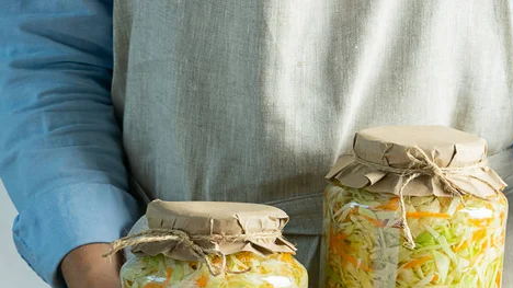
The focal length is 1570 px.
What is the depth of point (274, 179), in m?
1.134
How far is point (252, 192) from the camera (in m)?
1.141
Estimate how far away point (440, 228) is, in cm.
104.5
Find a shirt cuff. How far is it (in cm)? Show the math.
Position in the image: (70, 226)
Endpoints: (20, 253), (128, 194)
Span in pixels = √((128 - 20)² + (253 - 194)²) = 123 px
True span ≈ 9.2 cm
Distance from the camera = focal length · true span / span in pixels = 1570 · 9.2 / 123 = 117.4 cm
